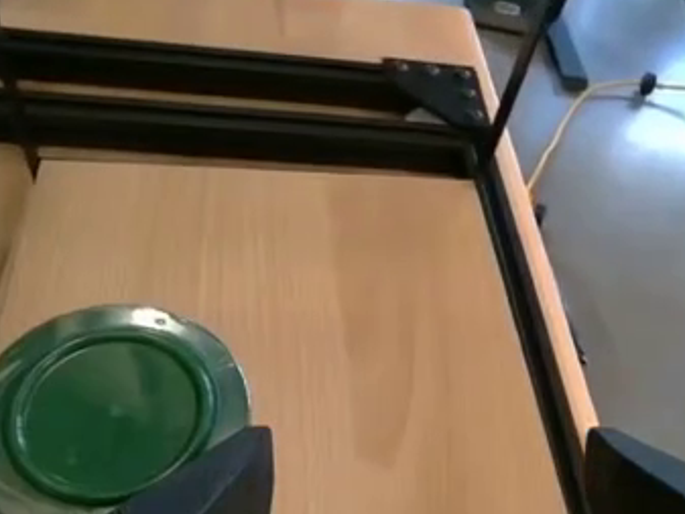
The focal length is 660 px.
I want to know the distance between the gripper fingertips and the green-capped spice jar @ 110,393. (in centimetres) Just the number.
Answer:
5.4
